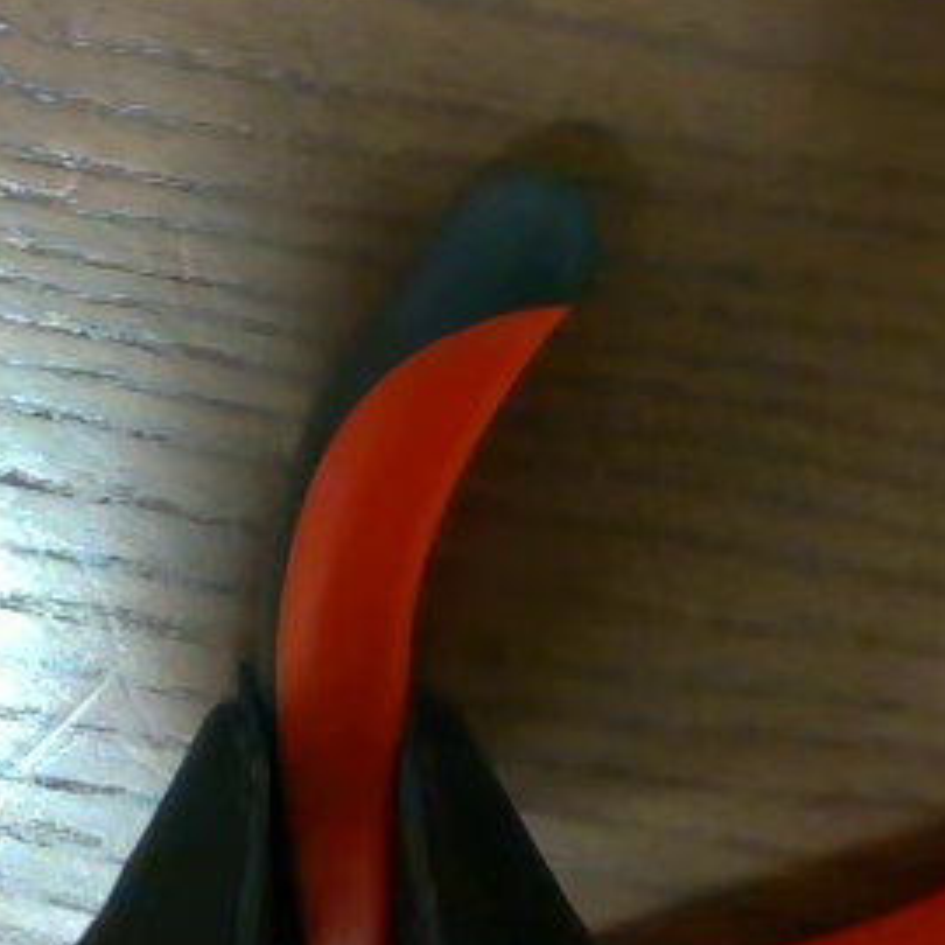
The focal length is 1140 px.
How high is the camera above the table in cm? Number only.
8.9
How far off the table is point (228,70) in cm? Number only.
0.0
